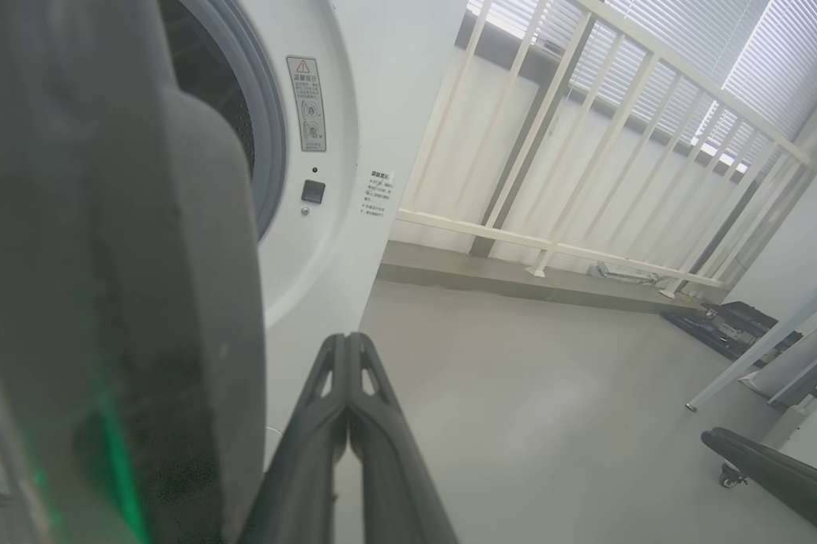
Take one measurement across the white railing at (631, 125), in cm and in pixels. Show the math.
Actual span ≈ 71.3 cm
Endpoints: (578, 258), (663, 46)
Apparent span = √((663 − 578)² + (258 − 46)²) = 228 px
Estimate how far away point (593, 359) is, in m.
1.25
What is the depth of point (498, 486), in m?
0.71
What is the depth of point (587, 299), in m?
1.53
